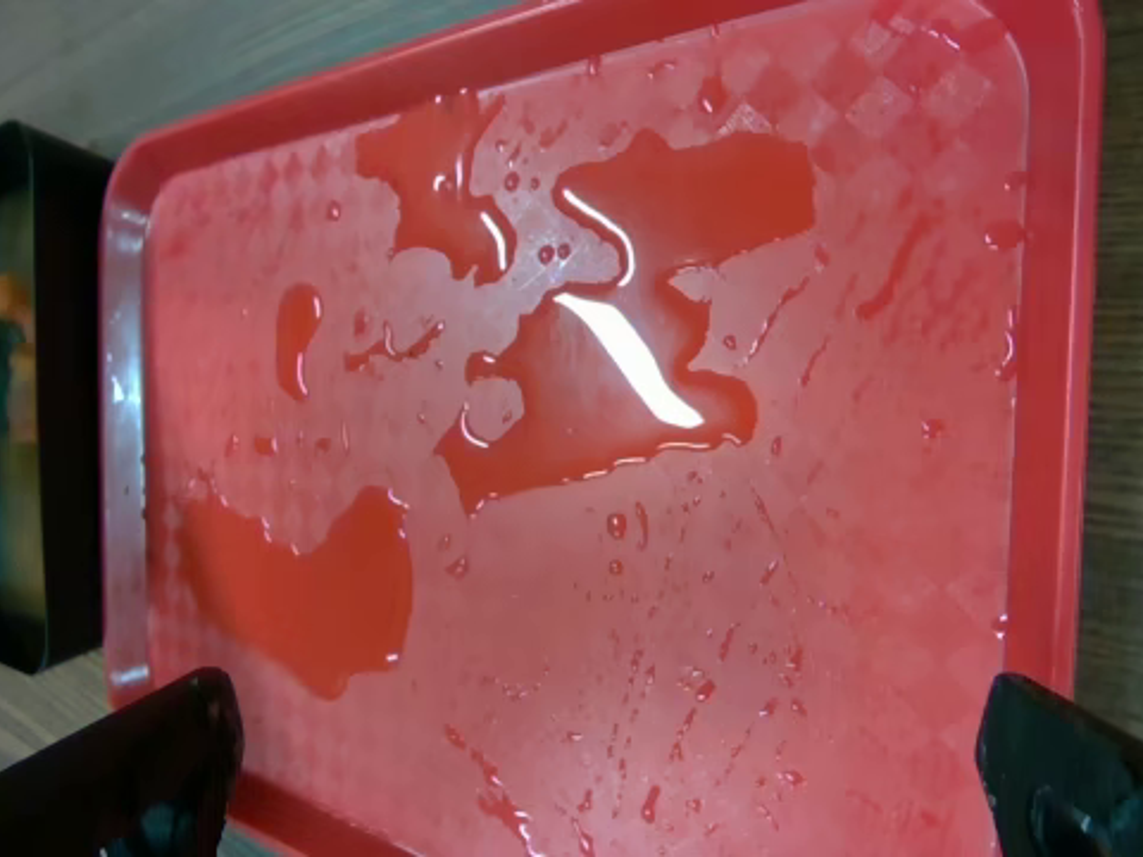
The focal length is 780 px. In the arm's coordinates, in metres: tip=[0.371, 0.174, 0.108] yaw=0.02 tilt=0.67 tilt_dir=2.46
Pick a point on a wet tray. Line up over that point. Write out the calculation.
Wet tray: pixel (808, 479)
Spot straight below the gripper: (850, 562)
Offset right in the picture ≈ -0.011 m
Offset up in the picture ≈ 0.020 m
Picture right, in the arm's axes = (cos(yaw), sin(yaw)) = (cos(0.02), sin(0.02)) = (1.000, 0.020)
Picture up, in the arm's axes = (-sin(yaw), cos(yaw)) = (-0.020, 1.000)
Move = offset right × picture right + offset up × picture up = -0.011 × (1.000, 0.020) + 0.020 × (-0.020, 1.000) = (-0.011, 0.020) m
New position = tip + move = (0.371, 0.174) + (-0.011, 0.020) = (0.360, 0.194) m
Length of the move = √((-0.011)² + 0.020²) = 0.023 m
Lined up already (within 0.02 m)? 0.023 ≥ 0.02, so no
